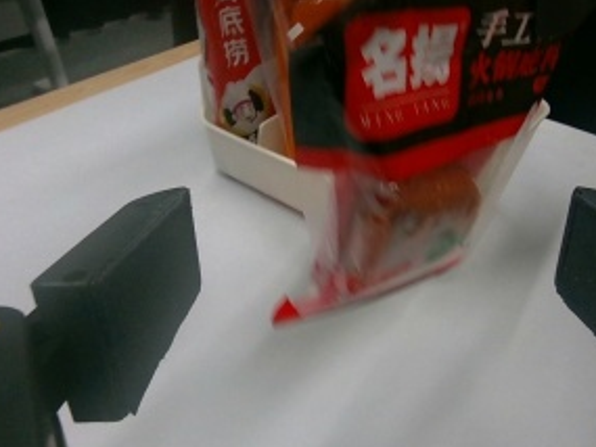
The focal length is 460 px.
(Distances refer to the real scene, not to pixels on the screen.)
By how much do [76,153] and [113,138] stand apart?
34mm

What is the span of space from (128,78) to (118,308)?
21.07 inches

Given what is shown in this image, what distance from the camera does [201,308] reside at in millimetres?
284

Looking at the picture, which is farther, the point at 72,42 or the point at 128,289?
the point at 72,42

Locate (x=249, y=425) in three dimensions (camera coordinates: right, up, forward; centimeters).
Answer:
(-2.4, -10.1, 22.8)

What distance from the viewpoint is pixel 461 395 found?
0.782 feet

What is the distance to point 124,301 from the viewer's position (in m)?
0.072

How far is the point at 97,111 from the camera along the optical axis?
0.462 m

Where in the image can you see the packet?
[396, 193]

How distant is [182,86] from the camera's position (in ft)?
1.682

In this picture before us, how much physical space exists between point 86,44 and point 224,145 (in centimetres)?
222.6

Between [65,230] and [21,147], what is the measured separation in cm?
12.6

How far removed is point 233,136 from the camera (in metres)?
0.337

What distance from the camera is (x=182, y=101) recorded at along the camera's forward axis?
48.7 cm

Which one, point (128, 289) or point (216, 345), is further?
point (216, 345)

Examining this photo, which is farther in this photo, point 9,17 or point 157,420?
point 9,17

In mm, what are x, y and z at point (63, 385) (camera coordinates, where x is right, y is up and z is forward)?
(-33, -23, 68)

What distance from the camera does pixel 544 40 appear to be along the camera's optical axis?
0.455 feet
